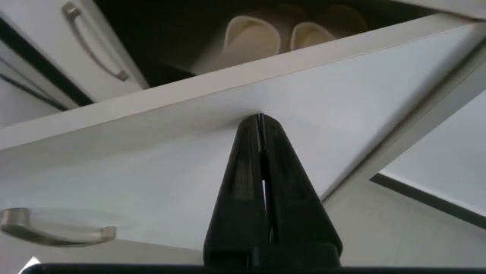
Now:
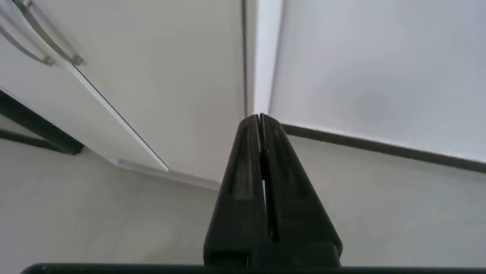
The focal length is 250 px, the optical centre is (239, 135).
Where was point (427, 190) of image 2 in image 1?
out of view
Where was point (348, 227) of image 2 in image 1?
out of view
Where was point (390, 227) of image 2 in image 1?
out of view
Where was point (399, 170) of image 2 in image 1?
out of view
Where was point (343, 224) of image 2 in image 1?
out of view
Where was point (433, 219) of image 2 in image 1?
out of view
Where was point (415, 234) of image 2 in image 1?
out of view
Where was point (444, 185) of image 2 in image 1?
out of view
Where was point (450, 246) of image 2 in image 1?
out of view
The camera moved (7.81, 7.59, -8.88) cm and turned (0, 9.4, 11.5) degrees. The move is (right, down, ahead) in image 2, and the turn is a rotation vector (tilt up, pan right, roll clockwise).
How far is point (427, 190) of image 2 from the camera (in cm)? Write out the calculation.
In image 1: out of view, so can't triangulate
Depth ≈ 86.6 cm
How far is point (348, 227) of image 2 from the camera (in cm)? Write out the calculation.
In image 1: out of view, so can't triangulate
Depth ≈ 84.5 cm
